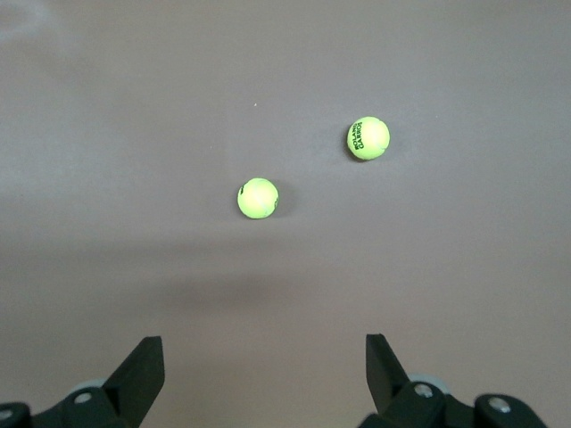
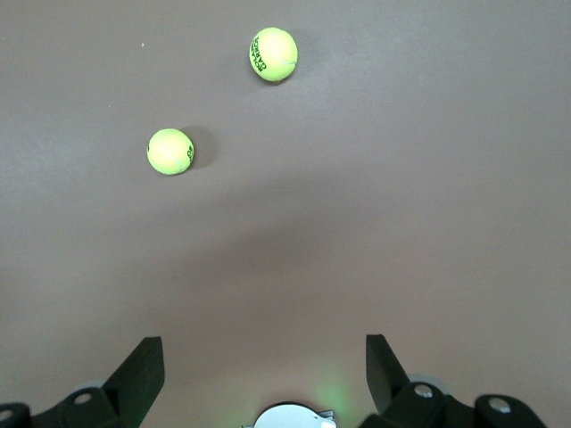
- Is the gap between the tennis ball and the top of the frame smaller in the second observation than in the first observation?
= yes
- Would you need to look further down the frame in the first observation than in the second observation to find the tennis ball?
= yes
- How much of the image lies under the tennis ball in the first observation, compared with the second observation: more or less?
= less
